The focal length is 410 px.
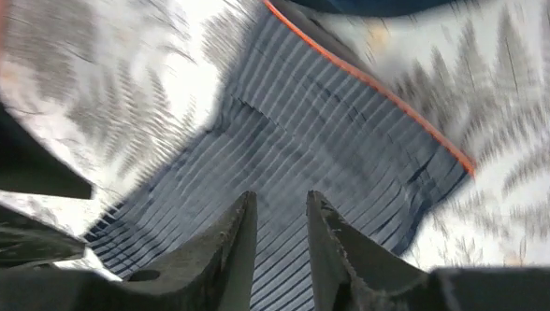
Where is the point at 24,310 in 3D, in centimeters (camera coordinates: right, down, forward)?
(-2.0, 1.2, 3.3)

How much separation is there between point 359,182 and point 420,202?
37mm

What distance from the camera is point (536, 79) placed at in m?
0.20

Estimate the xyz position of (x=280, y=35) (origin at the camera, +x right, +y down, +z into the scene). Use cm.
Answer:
(0.3, -7.6, 25.5)

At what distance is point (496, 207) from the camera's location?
0.705ft

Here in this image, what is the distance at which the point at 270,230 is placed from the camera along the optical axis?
281 millimetres

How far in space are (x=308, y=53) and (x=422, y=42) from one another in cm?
6.7

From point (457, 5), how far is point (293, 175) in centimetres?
13.8

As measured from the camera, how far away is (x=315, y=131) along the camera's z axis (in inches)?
10.08

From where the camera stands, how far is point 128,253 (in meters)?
0.34

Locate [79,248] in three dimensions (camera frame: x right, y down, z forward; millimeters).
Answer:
(-126, 60, 262)

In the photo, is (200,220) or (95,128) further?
(95,128)

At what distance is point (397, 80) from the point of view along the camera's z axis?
0.752 ft

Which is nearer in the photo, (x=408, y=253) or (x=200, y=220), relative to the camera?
(x=408, y=253)

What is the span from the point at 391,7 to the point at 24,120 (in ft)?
1.18

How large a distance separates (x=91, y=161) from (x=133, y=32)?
121 millimetres

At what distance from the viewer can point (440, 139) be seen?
0.22 meters

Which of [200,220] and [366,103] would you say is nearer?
[366,103]

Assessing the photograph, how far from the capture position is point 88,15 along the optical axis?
13.11 inches

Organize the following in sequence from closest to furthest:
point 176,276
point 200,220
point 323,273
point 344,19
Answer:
point 176,276 → point 323,273 → point 344,19 → point 200,220

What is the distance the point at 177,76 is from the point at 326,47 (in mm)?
118

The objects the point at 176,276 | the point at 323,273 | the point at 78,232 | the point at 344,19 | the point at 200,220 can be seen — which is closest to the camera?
the point at 176,276

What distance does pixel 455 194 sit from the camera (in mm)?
224
